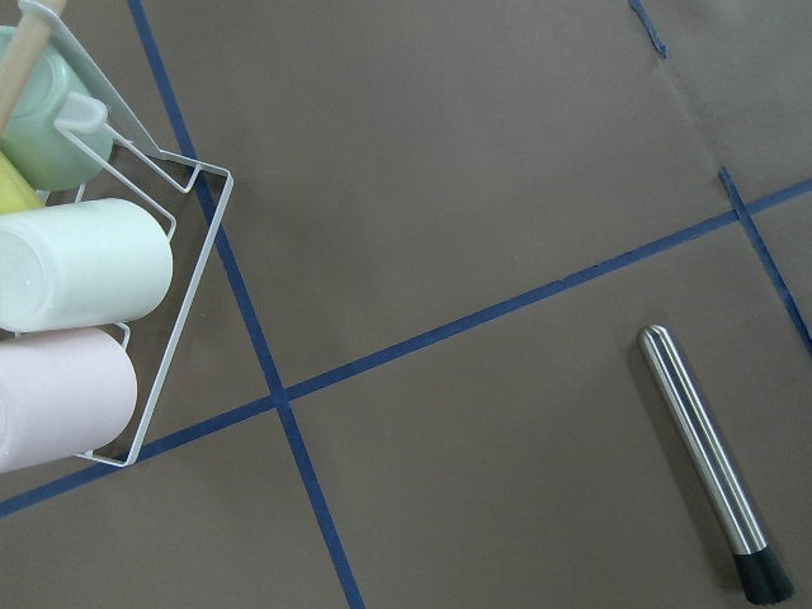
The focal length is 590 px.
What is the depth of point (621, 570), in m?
0.428
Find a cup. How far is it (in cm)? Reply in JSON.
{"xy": [89, 263], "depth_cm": 29.8}
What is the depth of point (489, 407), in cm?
44.3
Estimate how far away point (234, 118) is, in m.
0.470
